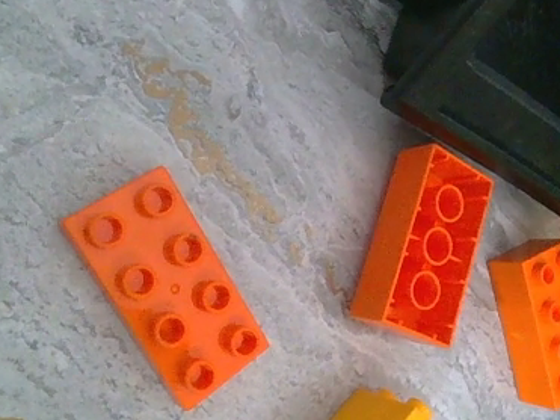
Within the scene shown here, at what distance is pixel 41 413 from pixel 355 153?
0.129 m

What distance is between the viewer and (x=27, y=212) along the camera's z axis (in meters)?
0.162

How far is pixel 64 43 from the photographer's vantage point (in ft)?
0.556

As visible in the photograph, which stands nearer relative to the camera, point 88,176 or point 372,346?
point 88,176

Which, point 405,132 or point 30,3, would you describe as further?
point 405,132

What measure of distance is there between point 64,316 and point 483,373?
163mm

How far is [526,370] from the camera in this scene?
0.773 ft

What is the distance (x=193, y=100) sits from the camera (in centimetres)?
18.6

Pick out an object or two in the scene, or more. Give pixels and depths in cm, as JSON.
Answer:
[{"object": "flat red-orange brick", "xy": [166, 286], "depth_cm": 16.8}]

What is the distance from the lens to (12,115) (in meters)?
0.162

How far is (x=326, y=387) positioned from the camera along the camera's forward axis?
201mm

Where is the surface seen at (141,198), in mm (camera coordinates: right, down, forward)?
(-37, -3, 163)

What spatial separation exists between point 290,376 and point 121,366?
0.055 meters

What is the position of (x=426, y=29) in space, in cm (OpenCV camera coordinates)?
(4.8, -5.9, 19.3)

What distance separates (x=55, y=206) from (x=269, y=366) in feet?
0.268

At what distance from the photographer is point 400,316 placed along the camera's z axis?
7.74 inches

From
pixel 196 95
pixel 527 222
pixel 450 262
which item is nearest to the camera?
pixel 196 95

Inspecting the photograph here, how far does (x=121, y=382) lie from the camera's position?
0.558 ft
